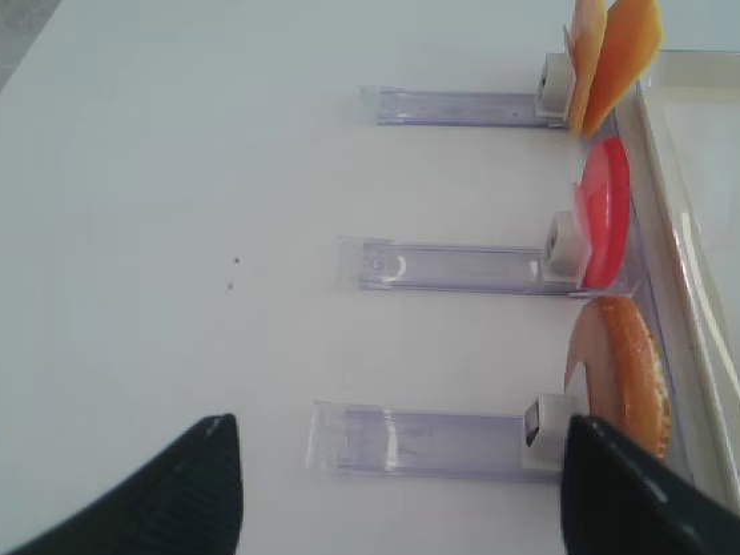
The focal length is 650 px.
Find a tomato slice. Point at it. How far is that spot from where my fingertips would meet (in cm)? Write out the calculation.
Where the fingertips would meet: at (402, 441), depth ~ 12.1 cm
Tomato slice: at (603, 186), depth ~ 33.5 cm
Ahead = object depth - fingertip depth = 33.5 - 12.1 = 21.4 cm
Right of the fingertips ~ 10.5 cm
Down from the fingertips ~ -8.1 cm
Straight-line distance = sqrt(ahead**2 + right**2 + down**2) = sqrt(21.4**2 + 10.5**2 + (-8.1)**2) = 25.2 cm
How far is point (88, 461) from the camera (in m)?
0.326
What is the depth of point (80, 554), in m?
0.073
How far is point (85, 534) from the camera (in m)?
0.078
